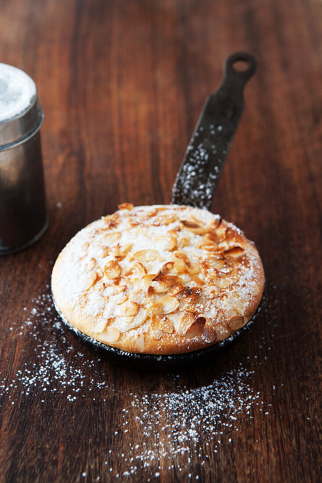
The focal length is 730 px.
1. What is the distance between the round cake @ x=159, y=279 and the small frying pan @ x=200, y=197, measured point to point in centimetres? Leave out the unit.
8.6
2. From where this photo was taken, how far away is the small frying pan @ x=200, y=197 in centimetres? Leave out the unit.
45.1
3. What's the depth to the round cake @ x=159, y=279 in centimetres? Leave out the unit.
38.4
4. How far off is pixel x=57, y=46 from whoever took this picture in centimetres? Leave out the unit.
60.4
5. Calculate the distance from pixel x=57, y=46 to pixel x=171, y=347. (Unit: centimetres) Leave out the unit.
33.0
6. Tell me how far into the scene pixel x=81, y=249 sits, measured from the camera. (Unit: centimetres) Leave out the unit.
40.8
